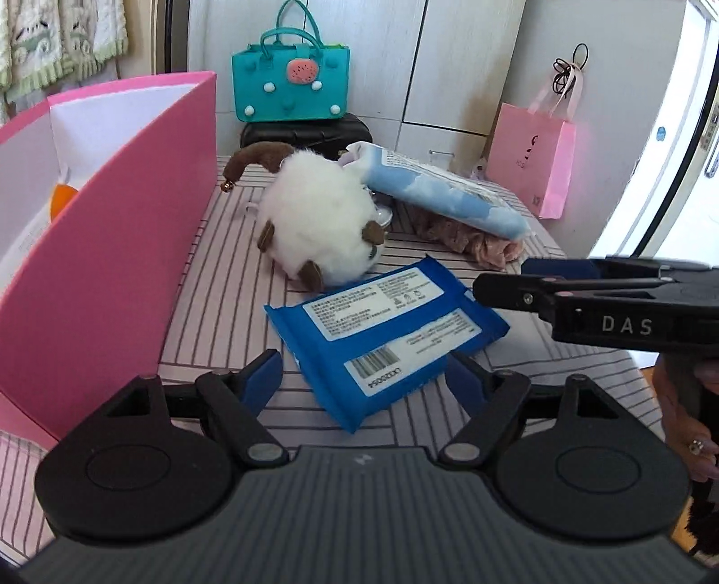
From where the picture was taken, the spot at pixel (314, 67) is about 28.0 inches away.
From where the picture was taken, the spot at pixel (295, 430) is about 5.9 inches away.
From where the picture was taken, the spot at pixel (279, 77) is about 28.5 inches away.
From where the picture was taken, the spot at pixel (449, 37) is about 33.4 inches away.
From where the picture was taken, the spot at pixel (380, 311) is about 7.9 inches away.
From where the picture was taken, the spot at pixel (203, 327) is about 7.2 inches away.
